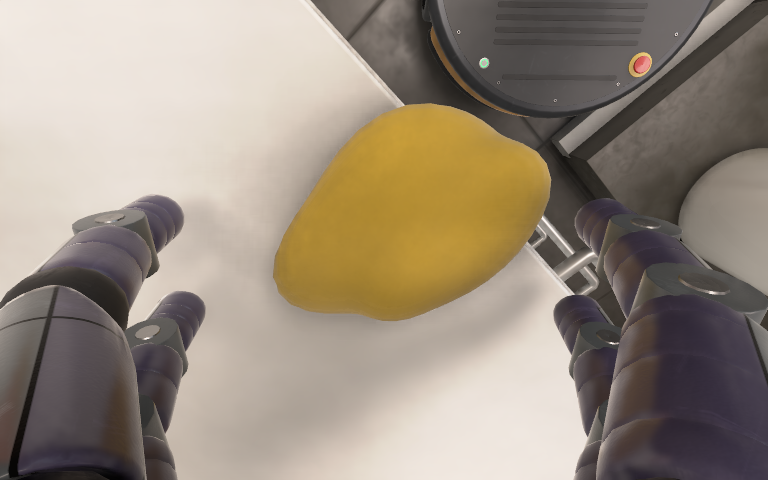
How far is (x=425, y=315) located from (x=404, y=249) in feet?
0.27

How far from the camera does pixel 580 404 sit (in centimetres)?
11.6

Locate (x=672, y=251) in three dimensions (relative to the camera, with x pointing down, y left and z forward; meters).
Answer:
(0.003, -0.075, 0.093)

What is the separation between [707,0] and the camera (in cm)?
72.0

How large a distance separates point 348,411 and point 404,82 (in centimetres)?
95.7

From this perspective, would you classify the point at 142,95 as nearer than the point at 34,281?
No

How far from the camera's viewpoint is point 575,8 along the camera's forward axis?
72.5 cm

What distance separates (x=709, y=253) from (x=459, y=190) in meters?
1.14

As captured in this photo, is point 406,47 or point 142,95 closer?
point 142,95

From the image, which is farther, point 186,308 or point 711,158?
point 711,158

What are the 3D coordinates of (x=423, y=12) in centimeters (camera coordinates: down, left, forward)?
(-55.4, -9.6, 87.8)

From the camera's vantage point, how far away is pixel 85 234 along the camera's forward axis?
0.10 m

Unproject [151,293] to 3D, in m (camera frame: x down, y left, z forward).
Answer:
(0.031, 0.136, 0.210)

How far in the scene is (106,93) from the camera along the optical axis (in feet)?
0.55

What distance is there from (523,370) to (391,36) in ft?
3.20

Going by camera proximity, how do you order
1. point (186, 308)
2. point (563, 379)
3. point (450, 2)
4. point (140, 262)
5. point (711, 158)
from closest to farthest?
point (140, 262) < point (186, 308) < point (563, 379) < point (450, 2) < point (711, 158)

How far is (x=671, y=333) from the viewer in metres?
0.06

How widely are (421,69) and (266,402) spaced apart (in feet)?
3.21

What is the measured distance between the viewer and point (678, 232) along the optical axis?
10.7 centimetres

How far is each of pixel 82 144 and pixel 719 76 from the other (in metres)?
1.23

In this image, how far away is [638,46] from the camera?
2.466 ft

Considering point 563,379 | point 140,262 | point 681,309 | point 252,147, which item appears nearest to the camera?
point 681,309

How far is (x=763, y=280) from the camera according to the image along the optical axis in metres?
0.79
